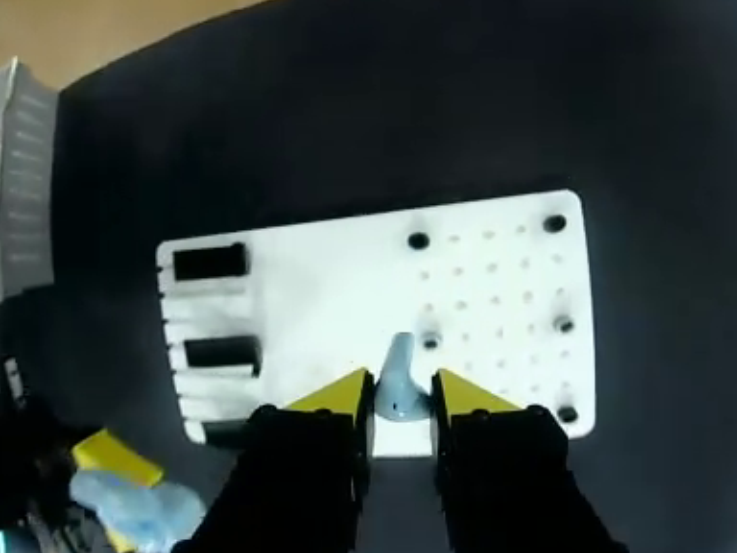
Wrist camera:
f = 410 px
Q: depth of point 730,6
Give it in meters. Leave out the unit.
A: 0.171
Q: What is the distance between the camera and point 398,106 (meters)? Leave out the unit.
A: 0.242
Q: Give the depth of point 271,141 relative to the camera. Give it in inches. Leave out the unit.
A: 10.4
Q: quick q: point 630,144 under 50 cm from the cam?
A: Yep.
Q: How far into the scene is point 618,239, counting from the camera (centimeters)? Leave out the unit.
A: 21.5
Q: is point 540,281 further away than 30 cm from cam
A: Nope.
